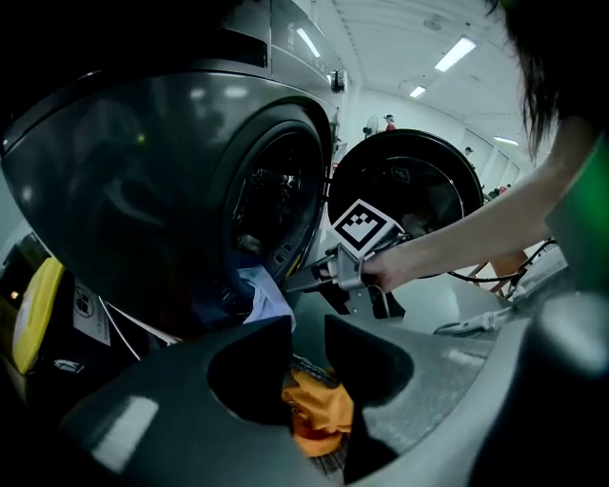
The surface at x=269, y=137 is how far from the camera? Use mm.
147

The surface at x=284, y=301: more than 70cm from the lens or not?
nope

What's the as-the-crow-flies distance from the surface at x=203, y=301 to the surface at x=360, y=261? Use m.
0.202

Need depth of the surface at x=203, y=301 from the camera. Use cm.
15.3

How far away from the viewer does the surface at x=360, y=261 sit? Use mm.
162

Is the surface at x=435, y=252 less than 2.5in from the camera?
nope

